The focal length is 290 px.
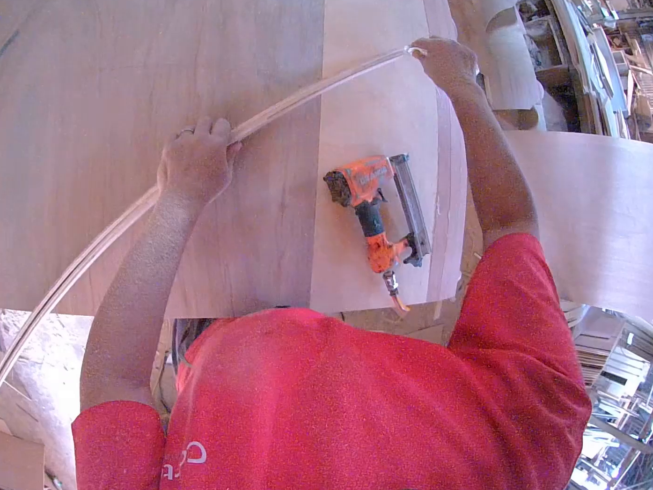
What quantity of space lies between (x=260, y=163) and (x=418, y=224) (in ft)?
1.02

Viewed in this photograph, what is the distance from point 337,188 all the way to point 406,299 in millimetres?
298

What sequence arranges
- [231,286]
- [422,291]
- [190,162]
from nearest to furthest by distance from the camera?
[190,162]
[231,286]
[422,291]

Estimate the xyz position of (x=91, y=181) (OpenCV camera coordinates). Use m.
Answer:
(-0.362, -0.104, 0.329)

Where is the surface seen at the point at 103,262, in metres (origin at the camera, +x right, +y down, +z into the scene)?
(-0.351, 0.025, 0.356)

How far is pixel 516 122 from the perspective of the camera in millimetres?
1762

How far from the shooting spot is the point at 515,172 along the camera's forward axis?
318mm

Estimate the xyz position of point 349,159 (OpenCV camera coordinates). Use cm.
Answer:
(4.2, -15.2, 49.6)

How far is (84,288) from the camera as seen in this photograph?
0.34m

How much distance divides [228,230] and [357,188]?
212 mm

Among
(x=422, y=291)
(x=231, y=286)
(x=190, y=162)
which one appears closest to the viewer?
(x=190, y=162)

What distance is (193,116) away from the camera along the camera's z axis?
37.5cm

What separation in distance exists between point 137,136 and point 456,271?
2.303 ft

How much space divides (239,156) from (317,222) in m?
0.17

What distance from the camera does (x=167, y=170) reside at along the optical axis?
0.33 metres

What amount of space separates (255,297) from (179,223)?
0.665ft

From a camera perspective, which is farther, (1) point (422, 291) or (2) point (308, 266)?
(1) point (422, 291)

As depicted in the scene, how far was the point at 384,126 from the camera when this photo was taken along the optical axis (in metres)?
0.52

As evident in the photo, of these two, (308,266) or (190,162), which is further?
(308,266)

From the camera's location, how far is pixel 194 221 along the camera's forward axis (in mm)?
338

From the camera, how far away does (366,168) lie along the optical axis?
1.445 ft

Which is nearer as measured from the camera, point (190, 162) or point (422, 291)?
point (190, 162)

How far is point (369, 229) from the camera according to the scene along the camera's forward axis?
493 millimetres
